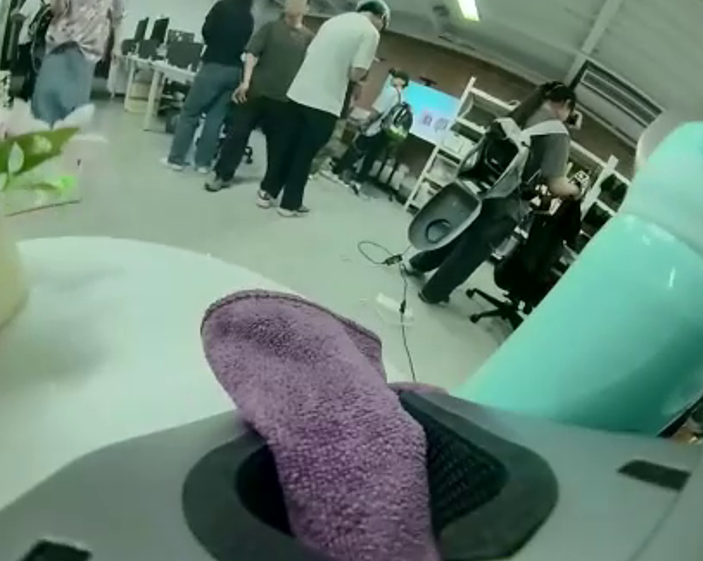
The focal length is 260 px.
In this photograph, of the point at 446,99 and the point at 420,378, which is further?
the point at 446,99

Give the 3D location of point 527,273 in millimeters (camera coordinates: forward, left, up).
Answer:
(1561, -1195, 32)

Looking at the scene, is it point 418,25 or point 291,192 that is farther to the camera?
point 418,25

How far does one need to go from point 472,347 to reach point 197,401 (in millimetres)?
1648

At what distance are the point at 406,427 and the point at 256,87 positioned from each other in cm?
219.1

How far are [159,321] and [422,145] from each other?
3.846 m

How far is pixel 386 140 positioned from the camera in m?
2.936

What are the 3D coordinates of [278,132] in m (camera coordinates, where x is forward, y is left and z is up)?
(1.623, 0.516, 1.030)

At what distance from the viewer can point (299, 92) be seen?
1.388m

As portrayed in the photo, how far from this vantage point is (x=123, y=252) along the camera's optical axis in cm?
19.1

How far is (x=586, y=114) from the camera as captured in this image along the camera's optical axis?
2297mm

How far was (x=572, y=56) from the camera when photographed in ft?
5.811

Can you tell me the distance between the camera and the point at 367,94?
11.333 feet

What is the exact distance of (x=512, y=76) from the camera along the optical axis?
261.2cm

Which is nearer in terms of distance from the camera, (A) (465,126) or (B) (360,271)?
(B) (360,271)

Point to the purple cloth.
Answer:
(325, 422)

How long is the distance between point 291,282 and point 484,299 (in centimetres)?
166.4

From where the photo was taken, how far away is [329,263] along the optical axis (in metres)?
1.656
